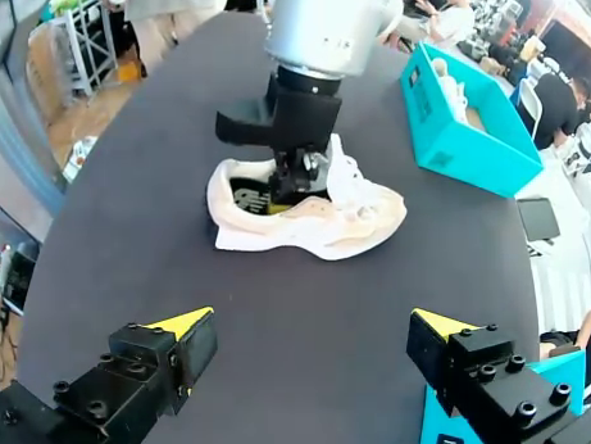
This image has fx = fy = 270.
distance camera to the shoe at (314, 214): 12.5 in
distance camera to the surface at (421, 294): 15.0 in
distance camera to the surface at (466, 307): 15.0 in
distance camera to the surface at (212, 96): 19.9 in
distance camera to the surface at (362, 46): 7.2 in
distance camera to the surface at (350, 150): 19.3 in
